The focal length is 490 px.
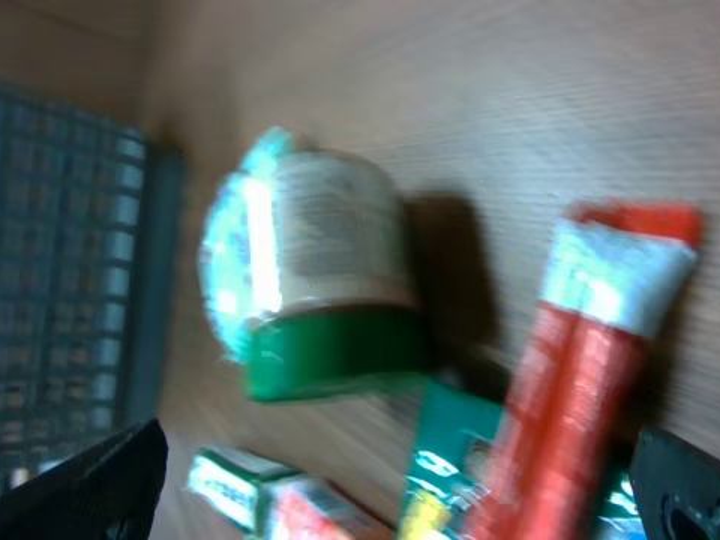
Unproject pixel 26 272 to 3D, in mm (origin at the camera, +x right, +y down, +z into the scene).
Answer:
(-296, 2, 455)

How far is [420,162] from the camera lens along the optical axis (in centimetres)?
20.9

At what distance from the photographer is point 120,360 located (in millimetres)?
517

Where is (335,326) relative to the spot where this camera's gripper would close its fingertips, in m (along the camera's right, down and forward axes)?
(-0.015, -0.017, 0.061)

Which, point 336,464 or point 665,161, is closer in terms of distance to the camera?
point 665,161

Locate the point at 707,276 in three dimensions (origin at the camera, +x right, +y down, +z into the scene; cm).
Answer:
(8.6, 0.2, 11.3)

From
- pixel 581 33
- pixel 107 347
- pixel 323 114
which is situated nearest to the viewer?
pixel 581 33

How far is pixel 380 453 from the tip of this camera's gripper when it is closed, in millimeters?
126

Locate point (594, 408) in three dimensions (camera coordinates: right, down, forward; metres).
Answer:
(0.060, 0.035, 0.119)

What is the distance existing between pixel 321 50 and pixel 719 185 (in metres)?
0.24

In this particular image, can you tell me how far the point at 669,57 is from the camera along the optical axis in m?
0.12

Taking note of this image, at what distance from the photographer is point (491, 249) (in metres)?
0.17

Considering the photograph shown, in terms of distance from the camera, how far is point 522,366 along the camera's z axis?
0.510 ft

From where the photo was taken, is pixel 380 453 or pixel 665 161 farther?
pixel 380 453

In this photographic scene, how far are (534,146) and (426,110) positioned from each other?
2.50 inches

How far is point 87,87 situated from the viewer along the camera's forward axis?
767 millimetres

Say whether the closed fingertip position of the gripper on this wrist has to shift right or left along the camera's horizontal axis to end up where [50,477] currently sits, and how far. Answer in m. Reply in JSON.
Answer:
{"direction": "left", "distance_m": 0.052}

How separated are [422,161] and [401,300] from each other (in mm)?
71

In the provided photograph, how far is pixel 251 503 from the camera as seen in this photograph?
0.25m

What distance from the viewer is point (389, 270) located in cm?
16.9

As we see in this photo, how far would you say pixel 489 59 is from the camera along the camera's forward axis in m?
0.18

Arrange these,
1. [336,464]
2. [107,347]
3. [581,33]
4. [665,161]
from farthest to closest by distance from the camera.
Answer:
[107,347] > [336,464] > [581,33] > [665,161]

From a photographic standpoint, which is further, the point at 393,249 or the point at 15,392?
the point at 15,392

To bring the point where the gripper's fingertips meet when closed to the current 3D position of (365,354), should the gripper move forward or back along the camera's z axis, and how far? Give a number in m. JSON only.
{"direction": "forward", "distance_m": 0.061}

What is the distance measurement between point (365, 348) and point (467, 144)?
0.09 m

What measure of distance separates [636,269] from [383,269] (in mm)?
79

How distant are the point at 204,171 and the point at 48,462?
31.6 cm
